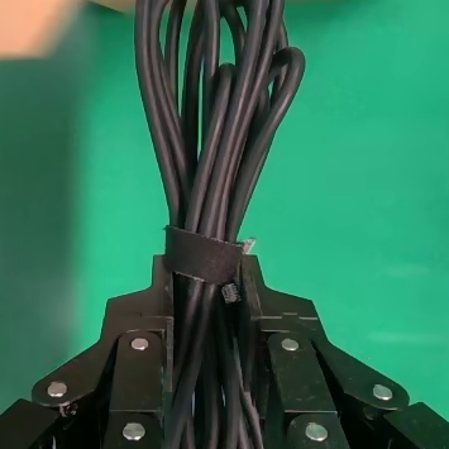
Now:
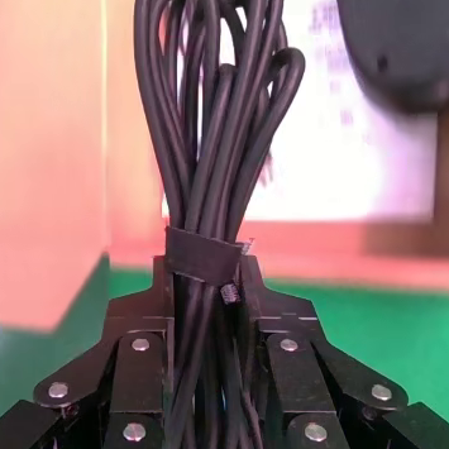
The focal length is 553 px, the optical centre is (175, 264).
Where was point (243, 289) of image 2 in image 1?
on the gripper
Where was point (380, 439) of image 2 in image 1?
on the gripper
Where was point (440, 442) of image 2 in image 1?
on the gripper
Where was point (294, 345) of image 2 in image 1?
on the gripper
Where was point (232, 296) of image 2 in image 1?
on the gripper
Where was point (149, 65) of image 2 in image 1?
moved
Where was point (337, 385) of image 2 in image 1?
on the gripper
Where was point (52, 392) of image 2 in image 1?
on the gripper
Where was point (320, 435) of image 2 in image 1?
on the gripper
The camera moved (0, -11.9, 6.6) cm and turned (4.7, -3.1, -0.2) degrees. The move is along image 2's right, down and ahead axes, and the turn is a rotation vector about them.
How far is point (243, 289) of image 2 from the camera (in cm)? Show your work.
Same point in image 1: it moves with the camera, so can't triangulate
Estimated depth ≈ 14.8 cm
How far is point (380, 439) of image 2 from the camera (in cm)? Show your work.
Same point in image 1: it moves with the camera, so can't triangulate
Estimated depth ≈ 10.2 cm
